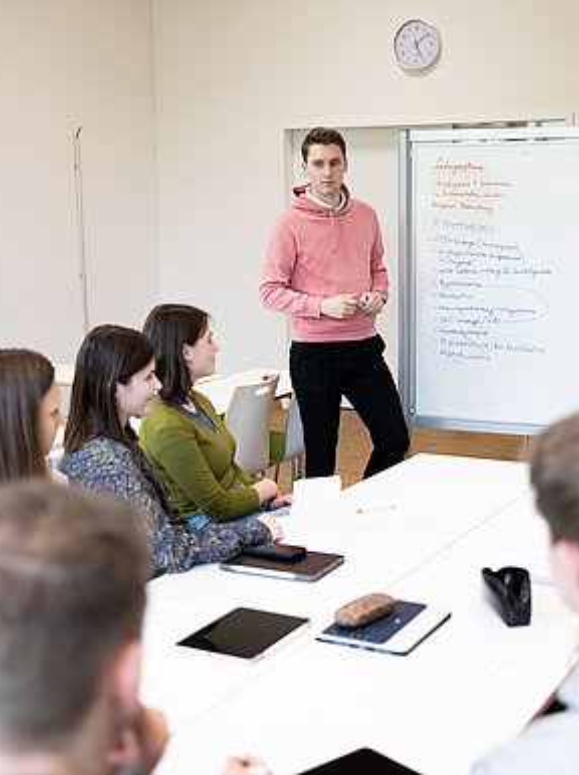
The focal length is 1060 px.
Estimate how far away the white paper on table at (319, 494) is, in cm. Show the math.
Edge pixels: (292, 494), (341, 494)
Real size ≈ 12.7 cm
Apparent size = 341 - 292 = 49 px
Depth = focal length · real size / apparent size = 1060 · 12.7 / 49 = 274.7 cm
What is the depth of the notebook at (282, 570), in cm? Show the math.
Edge pixels: (220, 565), (341, 565)
Real size ≈ 25.7 cm
Apparent size = 341 - 220 = 121 px
Depth = focal length · real size / apparent size = 1060 · 25.7 / 121 = 225.1 cm
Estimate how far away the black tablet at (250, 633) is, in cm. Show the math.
Edge pixels: (176, 643), (308, 619)
Real size ≈ 23.8 cm
Apparent size = √((308 - 176)² + (643 - 619)²) = 134 px
Depth = focal length · real size / apparent size = 1060 · 23.8 / 134 = 188.3 cm
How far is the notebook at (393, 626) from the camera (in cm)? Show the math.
Edge pixels: (316, 638), (450, 613)
Real size ≈ 24.2 cm
Apparent size = √((450 - 316)² + (638 - 613)²) = 136 px
Depth = focal length · real size / apparent size = 1060 · 24.2 / 136 = 188.6 cm
